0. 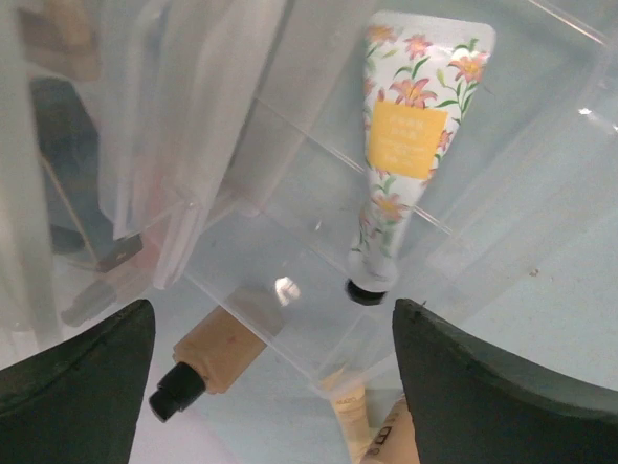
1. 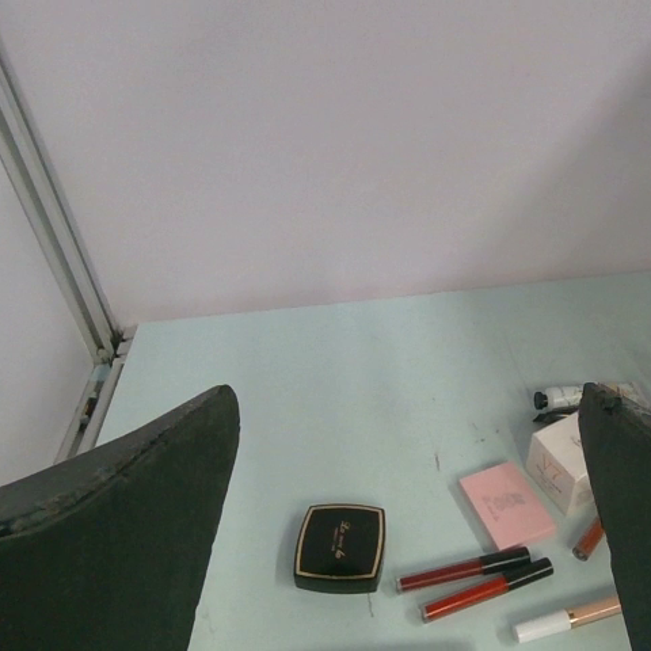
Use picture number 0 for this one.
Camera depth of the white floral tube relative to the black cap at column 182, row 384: closer.
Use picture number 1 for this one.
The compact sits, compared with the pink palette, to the left in the photo.
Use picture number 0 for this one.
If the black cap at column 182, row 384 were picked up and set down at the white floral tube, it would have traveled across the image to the right.
